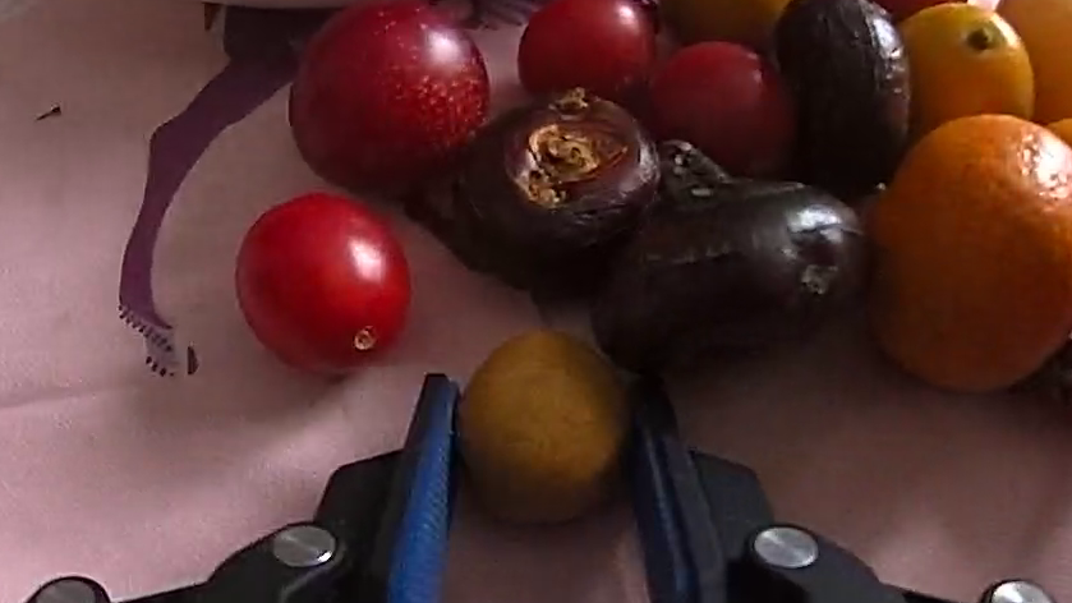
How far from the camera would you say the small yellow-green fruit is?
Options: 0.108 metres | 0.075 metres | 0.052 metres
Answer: 0.108 metres
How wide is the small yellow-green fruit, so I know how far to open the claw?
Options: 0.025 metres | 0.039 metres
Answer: 0.025 metres
